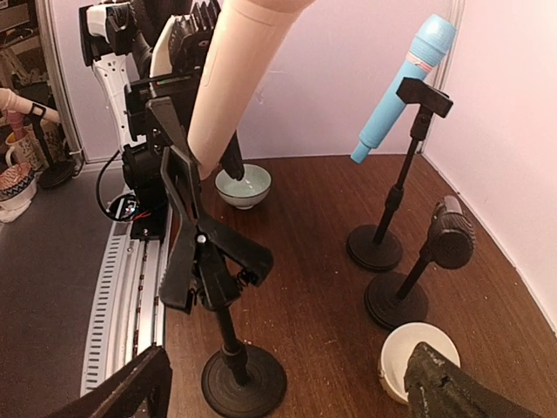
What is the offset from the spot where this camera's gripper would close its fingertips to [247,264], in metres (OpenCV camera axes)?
(-0.016, -0.030, 0.030)

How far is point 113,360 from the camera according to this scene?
0.34 meters

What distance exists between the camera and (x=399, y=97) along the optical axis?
33.3cm

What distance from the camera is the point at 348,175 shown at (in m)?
0.72

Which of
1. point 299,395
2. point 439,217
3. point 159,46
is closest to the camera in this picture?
point 159,46

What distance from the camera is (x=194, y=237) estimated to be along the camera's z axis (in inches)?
4.86

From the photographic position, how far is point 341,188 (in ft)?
2.21

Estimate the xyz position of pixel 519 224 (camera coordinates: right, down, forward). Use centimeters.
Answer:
(53.8, 3.9, 52.2)

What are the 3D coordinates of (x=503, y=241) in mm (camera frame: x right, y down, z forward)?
(527, 83, 567)

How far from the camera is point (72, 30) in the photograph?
0.47 metres

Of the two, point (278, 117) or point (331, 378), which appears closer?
point (331, 378)

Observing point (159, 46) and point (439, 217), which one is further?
point (439, 217)

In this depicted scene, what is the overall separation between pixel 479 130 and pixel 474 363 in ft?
1.81

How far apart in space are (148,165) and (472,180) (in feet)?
2.50

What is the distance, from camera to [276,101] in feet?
2.33

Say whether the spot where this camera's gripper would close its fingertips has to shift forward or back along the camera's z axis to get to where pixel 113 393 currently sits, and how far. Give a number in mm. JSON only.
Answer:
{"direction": "back", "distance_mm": 33}

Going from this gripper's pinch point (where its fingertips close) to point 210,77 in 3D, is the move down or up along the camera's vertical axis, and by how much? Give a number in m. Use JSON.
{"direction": "up", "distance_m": 0.124}

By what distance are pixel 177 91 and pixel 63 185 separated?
62.8 cm

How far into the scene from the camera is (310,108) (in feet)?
2.42

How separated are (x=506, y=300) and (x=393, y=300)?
264mm

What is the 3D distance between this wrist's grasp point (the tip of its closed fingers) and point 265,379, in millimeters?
302

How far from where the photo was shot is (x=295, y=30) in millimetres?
600

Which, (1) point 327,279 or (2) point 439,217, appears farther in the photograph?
(1) point 327,279

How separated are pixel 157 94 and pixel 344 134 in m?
0.67

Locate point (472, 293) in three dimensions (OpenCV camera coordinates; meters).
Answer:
(0.357, 0.164, 0.461)

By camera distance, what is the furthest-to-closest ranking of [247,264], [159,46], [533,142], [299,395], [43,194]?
[43,194], [533,142], [299,395], [159,46], [247,264]

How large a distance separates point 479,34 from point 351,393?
2.728ft
